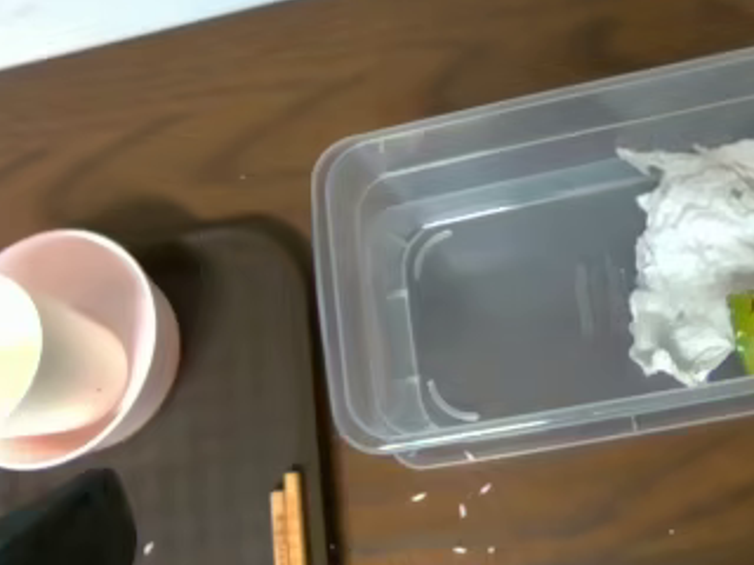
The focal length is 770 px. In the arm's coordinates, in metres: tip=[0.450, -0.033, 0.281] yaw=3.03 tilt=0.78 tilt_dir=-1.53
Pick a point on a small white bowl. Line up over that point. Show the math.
Small white bowl: at (71, 267)
Where the gripper would land: (586, 524)
Offset right in the image ≈ -0.263 m
Offset up in the image ≈ 0.127 m
Image right, in the arm's axes = (cos(yaw), sin(yaw)) = (cos(3.03), sin(3.03)) = (-0.994, 0.111)
Image up, in the arm's axes = (-sin(yaw), cos(yaw)) = (-0.111, -0.994)
Move = offset right * image right + offset up * image up = -0.263 * (-0.994, 0.111) + 0.127 * (-0.111, -0.994) = (0.247, -0.155) m
Goal = tip + move = (0.450, -0.033) + (0.247, -0.155) = (0.697, -0.188) m
Distance to move = sqrt(0.247^2 + (-0.155)^2) = 0.292 m
Already lined up (within 0.02 m)? 0.292 >= 0.02, so no
